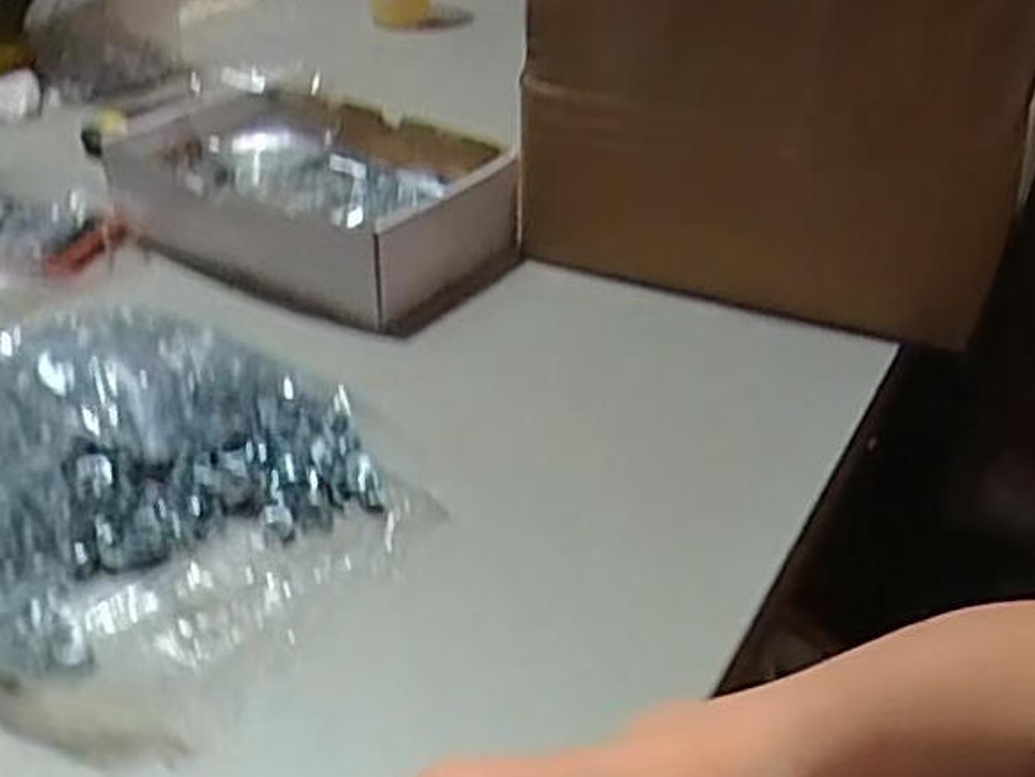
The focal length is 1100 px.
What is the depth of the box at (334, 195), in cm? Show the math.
Endpoints: (100, 143), (513, 266)
Real size ≈ 30.0 cm
Apparent size = √((513 − 100)² + (266 − 143)²) = 431 px
Distance = focal length × real size ÷ apparent size = 1100 × 30.0 ÷ 431 = 76.6 cm
